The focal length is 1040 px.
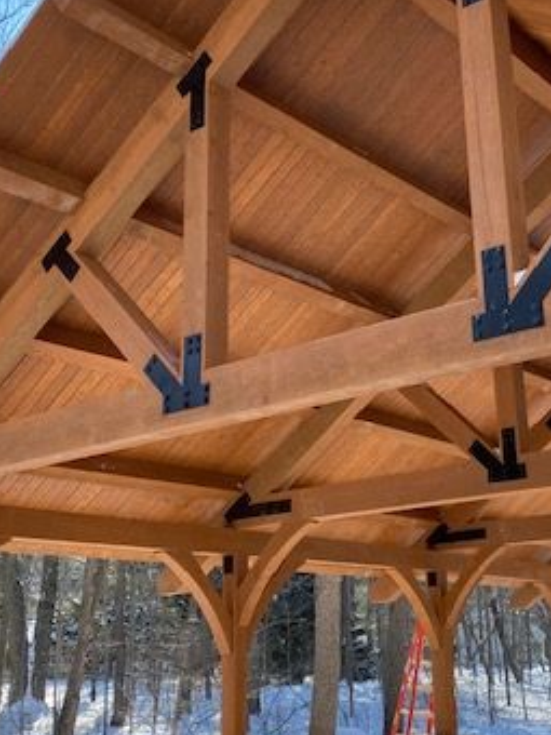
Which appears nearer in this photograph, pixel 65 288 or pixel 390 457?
pixel 65 288

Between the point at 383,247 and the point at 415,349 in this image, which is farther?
the point at 383,247

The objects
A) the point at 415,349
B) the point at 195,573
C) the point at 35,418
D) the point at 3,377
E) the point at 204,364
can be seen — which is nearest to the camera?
the point at 415,349

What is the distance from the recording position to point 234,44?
6031mm

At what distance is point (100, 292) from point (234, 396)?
1.61m

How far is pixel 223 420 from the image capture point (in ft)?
16.5

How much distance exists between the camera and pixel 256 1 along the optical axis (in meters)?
6.03

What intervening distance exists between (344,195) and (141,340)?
2.70m

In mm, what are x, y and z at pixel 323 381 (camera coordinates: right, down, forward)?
(210, 59, 4542)

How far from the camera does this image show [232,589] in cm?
1042

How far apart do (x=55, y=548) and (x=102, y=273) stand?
13.4 feet

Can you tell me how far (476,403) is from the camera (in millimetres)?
11093

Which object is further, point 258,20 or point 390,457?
point 390,457

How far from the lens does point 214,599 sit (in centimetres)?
1009

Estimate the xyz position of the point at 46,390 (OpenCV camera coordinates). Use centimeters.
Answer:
(-173, 16, 807)

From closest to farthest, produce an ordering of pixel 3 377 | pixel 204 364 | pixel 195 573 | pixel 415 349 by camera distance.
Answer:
pixel 415 349 < pixel 204 364 < pixel 3 377 < pixel 195 573

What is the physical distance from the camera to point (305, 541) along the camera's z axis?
36.3ft

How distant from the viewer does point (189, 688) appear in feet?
84.0

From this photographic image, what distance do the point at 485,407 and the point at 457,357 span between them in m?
7.37

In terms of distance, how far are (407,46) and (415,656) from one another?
464 inches

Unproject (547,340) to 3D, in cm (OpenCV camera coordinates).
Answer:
(100, -10, 373)

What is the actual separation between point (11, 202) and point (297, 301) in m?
2.54

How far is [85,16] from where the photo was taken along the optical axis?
18.7 ft
